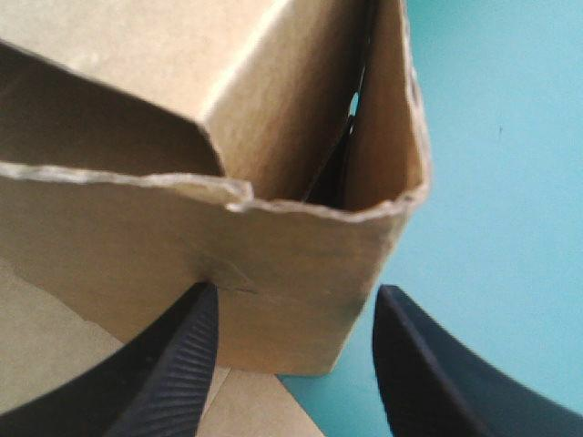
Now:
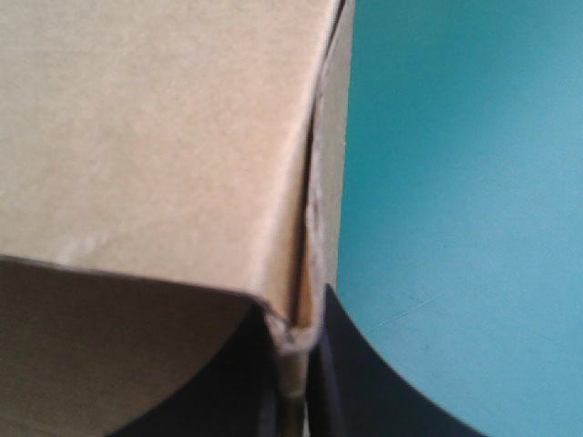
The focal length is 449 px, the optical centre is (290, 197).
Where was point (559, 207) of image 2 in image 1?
[447, 88]
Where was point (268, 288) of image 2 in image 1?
moved
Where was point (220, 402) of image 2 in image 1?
on the gripper
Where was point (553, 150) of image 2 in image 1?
[444, 37]
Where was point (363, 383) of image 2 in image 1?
on the gripper
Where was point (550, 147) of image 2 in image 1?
[442, 35]
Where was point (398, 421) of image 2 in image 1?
on the gripper
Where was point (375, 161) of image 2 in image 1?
hidden
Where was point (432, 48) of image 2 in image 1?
out of view
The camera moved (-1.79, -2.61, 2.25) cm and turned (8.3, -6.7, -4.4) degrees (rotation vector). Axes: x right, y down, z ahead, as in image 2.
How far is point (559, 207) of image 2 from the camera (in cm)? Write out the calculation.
Match in image 1: (447, 88)
Lens distortion: small
Without the rotation = (447, 88) rotated by (-8.3, 6.7, 4.4) degrees = (510, 166)
Disparity in x = 510 − 559 = -49 px
Pixels from centre = 510 − 290 = 220 px
Depth = (focal length × move right − pixels from centre × move ahead) ÷ disparity = (449 × (-1.79) − 220 × 2.25) ÷ (-49) = (-803.71 − 495) ÷ (-49) = -1298.71 ÷ (-49) = 26.5 cm
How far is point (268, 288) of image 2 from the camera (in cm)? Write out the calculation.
Match in image 1: it moved, so can't triangulate
Depth by eye ≈ 7.7 cm
